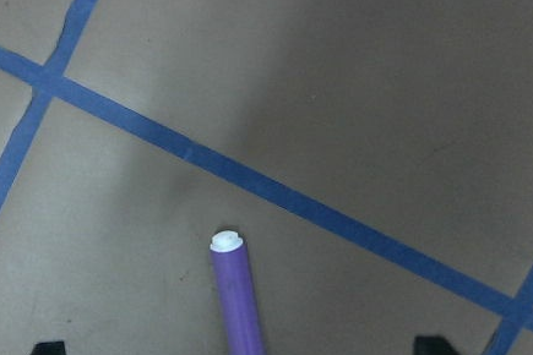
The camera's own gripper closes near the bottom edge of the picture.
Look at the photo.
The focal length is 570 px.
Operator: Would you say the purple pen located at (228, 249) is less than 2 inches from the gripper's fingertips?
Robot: No.
